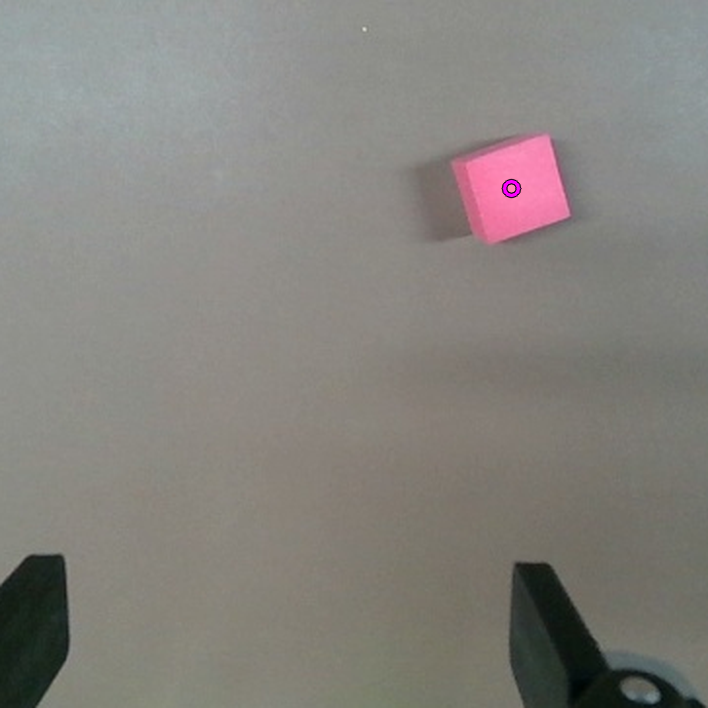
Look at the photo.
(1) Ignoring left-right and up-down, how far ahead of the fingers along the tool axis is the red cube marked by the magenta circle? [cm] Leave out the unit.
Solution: 36.2
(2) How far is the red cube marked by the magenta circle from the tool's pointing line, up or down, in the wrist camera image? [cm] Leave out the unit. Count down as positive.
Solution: -12.0
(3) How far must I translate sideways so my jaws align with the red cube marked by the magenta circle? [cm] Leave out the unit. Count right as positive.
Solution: 12.8
